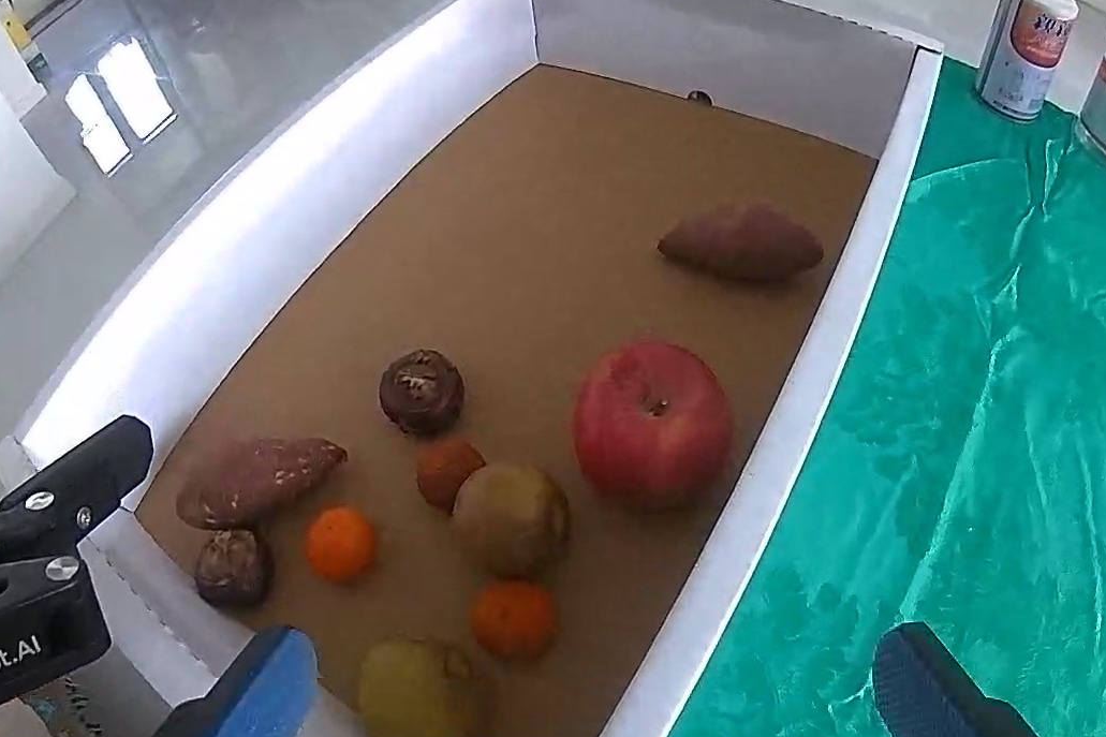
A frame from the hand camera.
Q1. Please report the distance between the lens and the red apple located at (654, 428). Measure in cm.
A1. 25.8 cm

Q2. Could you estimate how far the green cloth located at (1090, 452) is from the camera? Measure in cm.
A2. 29.0 cm

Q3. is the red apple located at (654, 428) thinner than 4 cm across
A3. no

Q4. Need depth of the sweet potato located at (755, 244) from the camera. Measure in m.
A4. 0.330 m

